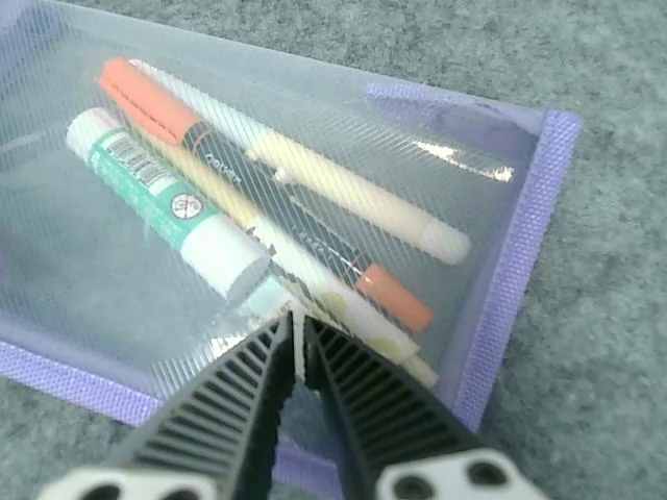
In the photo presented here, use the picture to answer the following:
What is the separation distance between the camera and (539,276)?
0.16 m

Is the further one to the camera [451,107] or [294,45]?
[294,45]

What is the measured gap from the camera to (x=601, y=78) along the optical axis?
0.608 ft

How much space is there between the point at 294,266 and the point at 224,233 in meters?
0.03

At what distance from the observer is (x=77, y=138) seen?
17.9 centimetres

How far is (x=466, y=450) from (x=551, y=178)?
9.6 cm

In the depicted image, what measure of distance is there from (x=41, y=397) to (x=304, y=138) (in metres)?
0.13

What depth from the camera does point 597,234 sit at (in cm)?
16.7

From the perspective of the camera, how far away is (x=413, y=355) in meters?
0.15

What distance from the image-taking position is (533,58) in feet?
0.62

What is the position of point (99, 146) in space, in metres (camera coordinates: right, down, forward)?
(-0.085, -0.038, 0.174)

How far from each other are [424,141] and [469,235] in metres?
0.04

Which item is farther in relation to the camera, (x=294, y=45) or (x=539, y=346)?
(x=294, y=45)

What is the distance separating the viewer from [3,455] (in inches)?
5.89

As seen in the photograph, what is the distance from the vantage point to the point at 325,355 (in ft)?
0.36

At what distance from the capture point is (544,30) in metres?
0.19

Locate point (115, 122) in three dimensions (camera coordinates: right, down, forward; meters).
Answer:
(-0.082, -0.048, 0.179)

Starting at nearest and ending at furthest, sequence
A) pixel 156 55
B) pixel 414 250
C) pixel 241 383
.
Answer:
pixel 241 383 → pixel 414 250 → pixel 156 55

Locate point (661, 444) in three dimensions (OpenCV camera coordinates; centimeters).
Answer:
(10.3, 6.1, 14.6)

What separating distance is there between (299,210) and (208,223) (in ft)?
0.10

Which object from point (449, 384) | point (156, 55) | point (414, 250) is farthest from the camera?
point (156, 55)
